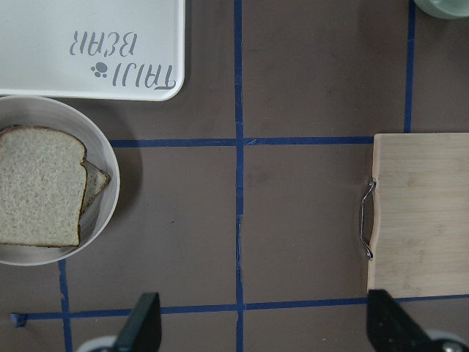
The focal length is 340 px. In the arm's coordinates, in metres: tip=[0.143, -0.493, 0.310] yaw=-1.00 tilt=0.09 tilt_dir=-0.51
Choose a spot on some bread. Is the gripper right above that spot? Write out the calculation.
Bread: pixel (42, 171)
Spot straight below the gripper: (228, 202)
Error right in the picture ≈ -0.223 m
Error up in the picture ≈ 0.051 m
Picture right, in the arm's axes = (cos(yaw), sin(yaw)) = (cos(-1.00), sin(-1.00)) = (0.540, -0.841)
Picture up, in the arm's axes = (-sin(yaw), cos(yaw)) = (0.841, 0.540)
Move = error right · picture right + error up · picture up = -0.223 · (0.540, -0.841) + 0.051 · (0.841, 0.540) = (-0.078, 0.215) m
Target = tip + move = (0.143, -0.493) + (-0.078, 0.215) = (0.065, -0.278) m
Distance to move = √((-0.078)² + 0.215²) = 0.229 m
Lined up (within 0.02 m)? 0.229 ≥ 0.02, so no
